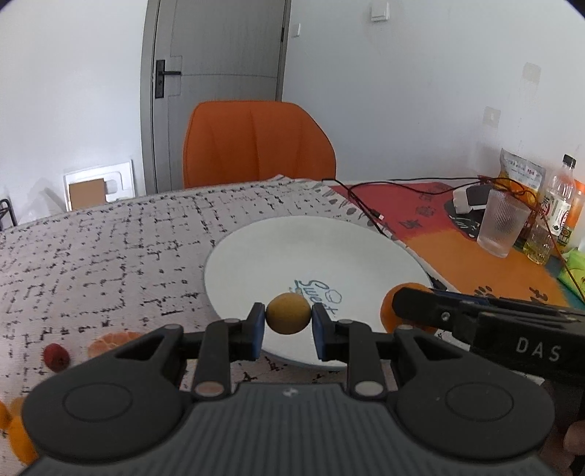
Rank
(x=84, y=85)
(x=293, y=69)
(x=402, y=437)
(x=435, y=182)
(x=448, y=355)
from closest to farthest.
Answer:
(x=402, y=437) → (x=448, y=355) → (x=435, y=182) → (x=84, y=85) → (x=293, y=69)

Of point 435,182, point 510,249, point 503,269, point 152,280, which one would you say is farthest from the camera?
point 435,182

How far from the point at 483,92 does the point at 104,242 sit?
38.01 inches

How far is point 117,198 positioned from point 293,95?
4.117 ft

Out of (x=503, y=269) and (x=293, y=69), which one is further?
(x=293, y=69)

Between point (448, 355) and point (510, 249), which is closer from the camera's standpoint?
point (448, 355)

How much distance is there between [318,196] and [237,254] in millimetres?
251

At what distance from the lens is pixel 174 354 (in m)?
0.08

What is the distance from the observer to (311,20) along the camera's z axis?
3.774 ft

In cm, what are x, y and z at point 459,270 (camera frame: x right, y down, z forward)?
(24.6, 3.7, 33.9)

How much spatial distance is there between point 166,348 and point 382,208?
1.578 feet

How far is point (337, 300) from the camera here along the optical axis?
0.26 metres

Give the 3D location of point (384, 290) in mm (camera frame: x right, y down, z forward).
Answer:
(95, 47, 262)

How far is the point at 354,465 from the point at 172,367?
0.199 feet

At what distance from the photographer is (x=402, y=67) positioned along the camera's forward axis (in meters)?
0.79

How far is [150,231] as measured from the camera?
33.3 cm

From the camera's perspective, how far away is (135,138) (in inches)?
52.51

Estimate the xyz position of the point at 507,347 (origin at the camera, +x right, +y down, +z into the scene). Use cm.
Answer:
(9.1, 4.3, 8.0)

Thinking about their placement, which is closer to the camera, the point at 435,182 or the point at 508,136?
the point at 508,136

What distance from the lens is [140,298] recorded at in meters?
0.23

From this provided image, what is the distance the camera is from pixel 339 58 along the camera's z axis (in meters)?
1.07

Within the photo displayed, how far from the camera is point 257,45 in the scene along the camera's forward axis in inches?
53.73

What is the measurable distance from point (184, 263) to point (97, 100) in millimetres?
1533
